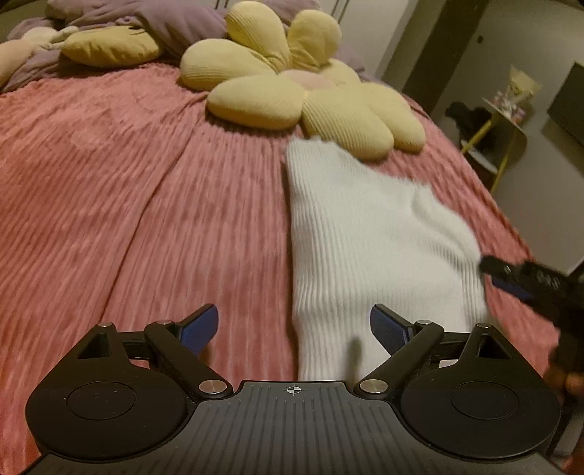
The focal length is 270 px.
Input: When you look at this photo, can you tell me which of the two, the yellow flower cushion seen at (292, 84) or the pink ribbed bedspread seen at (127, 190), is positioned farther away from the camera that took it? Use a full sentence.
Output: Ranking the yellow flower cushion seen at (292, 84) and the pink ribbed bedspread seen at (127, 190) by depth, the farther comes out as the yellow flower cushion.
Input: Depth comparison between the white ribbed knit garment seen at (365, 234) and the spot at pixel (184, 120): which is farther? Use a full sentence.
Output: When the white ribbed knit garment seen at (365, 234) and the spot at pixel (184, 120) are compared by camera distance, the farther is the spot at pixel (184, 120).
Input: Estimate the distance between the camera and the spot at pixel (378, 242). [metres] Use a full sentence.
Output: Seen from the camera, the spot at pixel (378, 242) lies at a depth of 0.235 meters.
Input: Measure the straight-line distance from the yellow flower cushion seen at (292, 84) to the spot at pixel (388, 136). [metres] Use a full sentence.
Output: A straight line from the yellow flower cushion seen at (292, 84) to the spot at pixel (388, 136) would be 0.188 meters long.
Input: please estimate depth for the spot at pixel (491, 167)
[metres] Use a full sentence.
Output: From the look of it, the spot at pixel (491, 167) is 1.630 meters from the camera.
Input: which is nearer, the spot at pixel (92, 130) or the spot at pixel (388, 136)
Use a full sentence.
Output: From the camera's viewpoint, the closer of the spot at pixel (92, 130) and the spot at pixel (388, 136) is the spot at pixel (92, 130).
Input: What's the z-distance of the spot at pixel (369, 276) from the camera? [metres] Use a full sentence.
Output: The camera sees the spot at pixel (369, 276) at a depth of 0.203 meters.
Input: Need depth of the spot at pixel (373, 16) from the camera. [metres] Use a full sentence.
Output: The distance from the camera to the spot at pixel (373, 16) is 1.401 meters.
